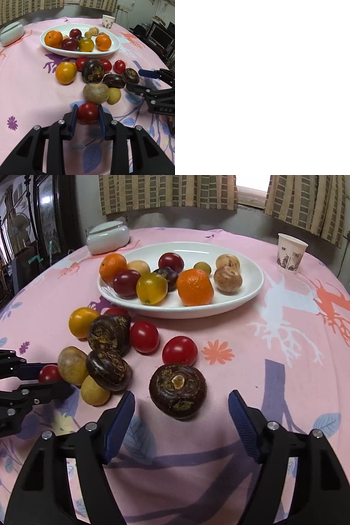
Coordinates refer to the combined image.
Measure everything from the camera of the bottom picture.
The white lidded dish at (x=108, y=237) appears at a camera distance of 14.3 inches.
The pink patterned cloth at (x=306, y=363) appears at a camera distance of 5.6 inches.
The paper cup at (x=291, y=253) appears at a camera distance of 9.4 inches.
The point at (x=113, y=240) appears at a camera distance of 14.8 inches.
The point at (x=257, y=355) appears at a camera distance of 6.2 inches.
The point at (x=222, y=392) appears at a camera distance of 5.4 inches.
